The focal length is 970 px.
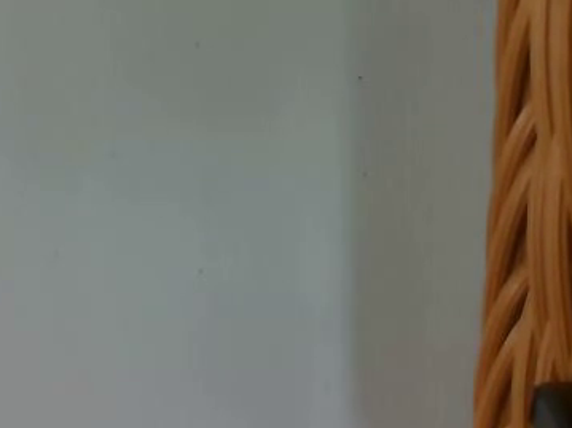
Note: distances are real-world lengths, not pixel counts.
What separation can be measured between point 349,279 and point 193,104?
67mm

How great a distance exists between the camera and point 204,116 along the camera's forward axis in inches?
9.07

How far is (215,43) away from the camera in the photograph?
228 mm

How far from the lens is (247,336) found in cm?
25.0

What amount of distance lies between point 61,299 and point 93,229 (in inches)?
0.69

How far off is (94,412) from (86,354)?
0.050 ft

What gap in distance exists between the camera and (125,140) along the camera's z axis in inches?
8.75

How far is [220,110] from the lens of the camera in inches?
9.13

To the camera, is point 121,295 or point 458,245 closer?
point 121,295

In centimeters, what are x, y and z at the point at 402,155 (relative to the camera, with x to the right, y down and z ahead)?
(3.1, -1.6, 26.2)

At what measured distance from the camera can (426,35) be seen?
0.258 m

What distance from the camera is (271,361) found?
255mm

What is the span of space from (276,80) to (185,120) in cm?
2.6

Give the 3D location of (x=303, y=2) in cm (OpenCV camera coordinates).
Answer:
(0.4, -5.2, 23.7)

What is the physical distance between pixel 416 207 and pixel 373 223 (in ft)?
0.047

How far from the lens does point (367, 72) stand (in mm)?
252

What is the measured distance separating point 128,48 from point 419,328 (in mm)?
116

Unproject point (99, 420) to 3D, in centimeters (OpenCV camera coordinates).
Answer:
(-4.5, 5.0, 23.5)

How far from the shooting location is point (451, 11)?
0.259 metres

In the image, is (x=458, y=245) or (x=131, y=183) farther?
(x=458, y=245)
